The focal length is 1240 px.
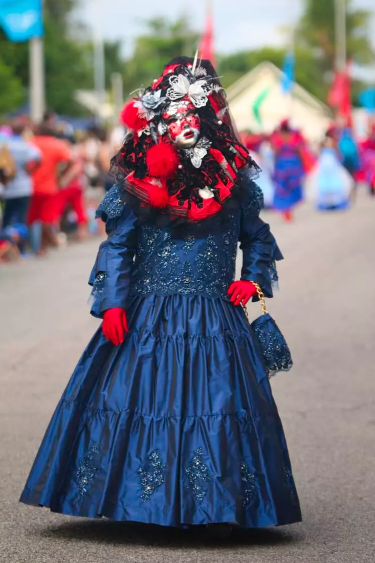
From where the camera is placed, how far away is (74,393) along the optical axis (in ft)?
16.0

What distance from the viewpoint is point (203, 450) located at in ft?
15.2

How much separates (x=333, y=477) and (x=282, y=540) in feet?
3.84

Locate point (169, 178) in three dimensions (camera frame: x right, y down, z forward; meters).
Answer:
(-0.07, -0.41, 4.95)

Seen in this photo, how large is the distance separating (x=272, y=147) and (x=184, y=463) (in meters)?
23.6

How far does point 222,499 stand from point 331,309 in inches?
299

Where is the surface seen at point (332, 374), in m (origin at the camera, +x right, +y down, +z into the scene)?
(1.04, 0.66, 8.84)

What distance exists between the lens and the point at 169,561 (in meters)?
4.50

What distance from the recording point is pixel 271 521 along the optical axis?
465cm

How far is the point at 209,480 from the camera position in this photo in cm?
458

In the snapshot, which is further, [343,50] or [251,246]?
[343,50]

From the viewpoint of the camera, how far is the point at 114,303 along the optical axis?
491 cm

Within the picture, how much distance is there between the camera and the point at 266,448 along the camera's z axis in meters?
4.75

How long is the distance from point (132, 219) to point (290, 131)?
19.5m

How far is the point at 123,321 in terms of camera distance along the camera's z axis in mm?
4888

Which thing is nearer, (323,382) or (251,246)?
(251,246)

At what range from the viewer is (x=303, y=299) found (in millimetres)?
12688

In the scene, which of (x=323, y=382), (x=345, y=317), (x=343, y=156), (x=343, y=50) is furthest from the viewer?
(x=343, y=50)

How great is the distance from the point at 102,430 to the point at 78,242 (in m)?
14.9

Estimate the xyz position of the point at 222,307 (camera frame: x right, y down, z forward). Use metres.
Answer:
(0.14, 0.10, 5.02)

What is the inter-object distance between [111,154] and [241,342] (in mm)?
17311

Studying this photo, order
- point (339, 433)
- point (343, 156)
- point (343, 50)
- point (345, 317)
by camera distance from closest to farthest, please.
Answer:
point (339, 433) < point (345, 317) < point (343, 156) < point (343, 50)
